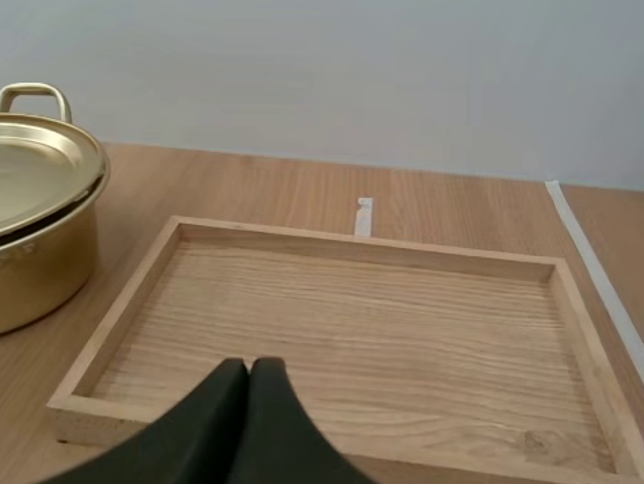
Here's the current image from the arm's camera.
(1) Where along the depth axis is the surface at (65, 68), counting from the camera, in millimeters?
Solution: about 460 mm
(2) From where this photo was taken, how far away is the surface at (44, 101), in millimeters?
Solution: about 481 mm
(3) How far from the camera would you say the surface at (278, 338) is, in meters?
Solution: about 0.290 m
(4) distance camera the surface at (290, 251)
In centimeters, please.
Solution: about 35.1 cm
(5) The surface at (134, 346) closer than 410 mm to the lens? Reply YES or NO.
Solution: YES
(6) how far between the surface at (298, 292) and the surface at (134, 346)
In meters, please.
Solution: about 0.099 m
